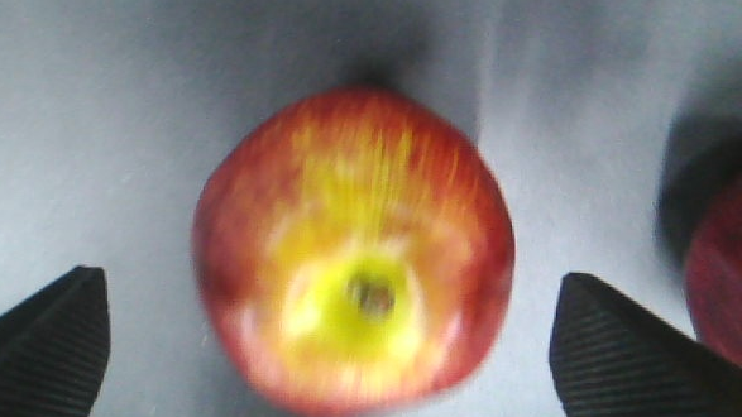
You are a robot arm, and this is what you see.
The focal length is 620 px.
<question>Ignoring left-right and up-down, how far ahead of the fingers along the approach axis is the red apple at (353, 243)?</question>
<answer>1.1 cm.</answer>
